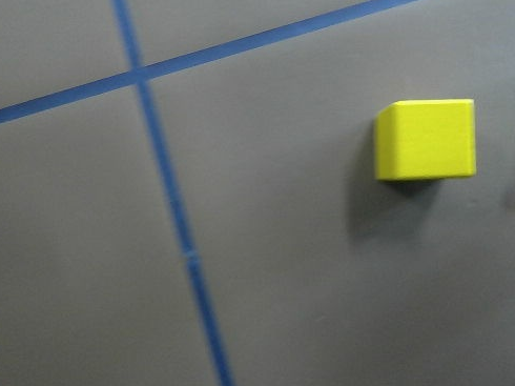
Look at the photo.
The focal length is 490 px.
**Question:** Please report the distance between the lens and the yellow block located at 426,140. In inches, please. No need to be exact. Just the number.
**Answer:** 12

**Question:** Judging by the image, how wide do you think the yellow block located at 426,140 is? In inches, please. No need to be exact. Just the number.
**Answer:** 3

